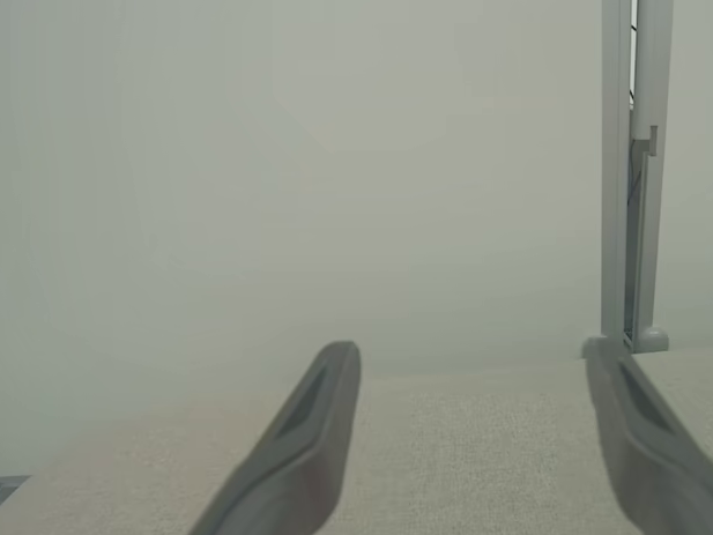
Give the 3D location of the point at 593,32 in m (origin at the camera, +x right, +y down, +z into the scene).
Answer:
(0.243, -0.246, 0.558)

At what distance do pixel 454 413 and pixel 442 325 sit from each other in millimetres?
326

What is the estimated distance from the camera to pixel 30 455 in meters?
0.899

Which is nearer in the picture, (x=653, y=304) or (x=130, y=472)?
(x=130, y=472)

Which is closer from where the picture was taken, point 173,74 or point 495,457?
point 495,457

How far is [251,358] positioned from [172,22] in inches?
15.77

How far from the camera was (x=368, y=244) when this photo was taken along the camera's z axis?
2.255ft

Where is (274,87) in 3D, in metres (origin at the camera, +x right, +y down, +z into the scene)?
(-0.085, -0.191, 0.640)

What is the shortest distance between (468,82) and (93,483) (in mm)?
486

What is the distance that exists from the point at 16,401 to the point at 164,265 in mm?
316

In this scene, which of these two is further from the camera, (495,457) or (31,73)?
(31,73)

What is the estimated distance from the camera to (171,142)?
683 mm

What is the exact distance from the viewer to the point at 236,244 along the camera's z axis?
2.351 ft

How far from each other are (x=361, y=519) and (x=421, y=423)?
0.296 ft

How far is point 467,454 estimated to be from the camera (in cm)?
34.2

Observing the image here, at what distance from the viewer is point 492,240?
0.658 meters

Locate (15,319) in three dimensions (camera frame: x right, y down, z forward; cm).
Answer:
(-42.3, 6.7, 80.8)

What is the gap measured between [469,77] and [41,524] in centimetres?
52.1

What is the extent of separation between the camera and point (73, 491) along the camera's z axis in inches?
16.20

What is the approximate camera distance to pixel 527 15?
564 millimetres

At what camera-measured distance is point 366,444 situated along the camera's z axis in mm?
379
